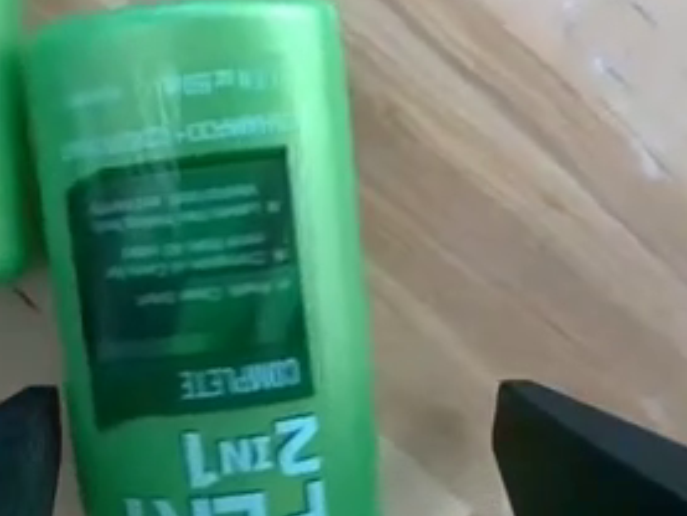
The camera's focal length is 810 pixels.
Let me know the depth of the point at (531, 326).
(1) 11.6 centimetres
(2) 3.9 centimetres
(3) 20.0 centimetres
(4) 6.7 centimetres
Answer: 1
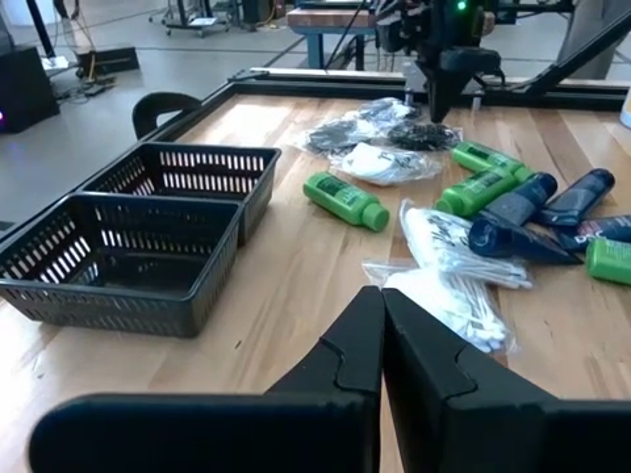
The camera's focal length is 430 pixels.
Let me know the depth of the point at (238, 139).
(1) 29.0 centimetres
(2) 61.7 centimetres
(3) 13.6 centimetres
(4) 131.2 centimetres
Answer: 2
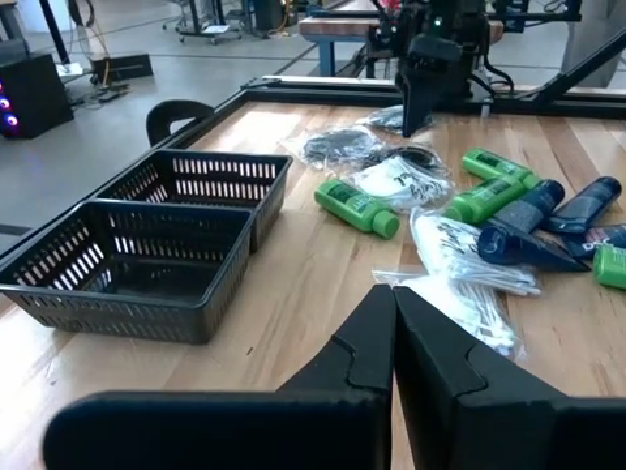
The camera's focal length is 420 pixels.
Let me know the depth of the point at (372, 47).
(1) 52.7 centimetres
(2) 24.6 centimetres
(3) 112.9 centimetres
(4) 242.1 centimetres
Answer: 1
